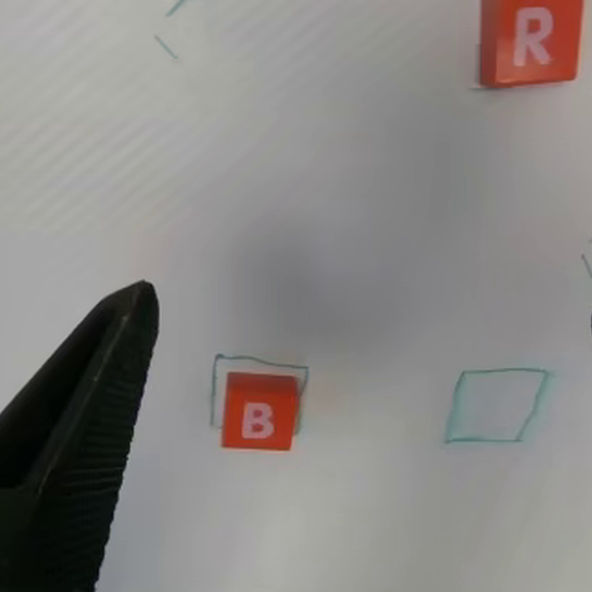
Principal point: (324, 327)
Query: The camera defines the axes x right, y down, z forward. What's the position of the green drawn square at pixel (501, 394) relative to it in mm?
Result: (82, 31, 276)
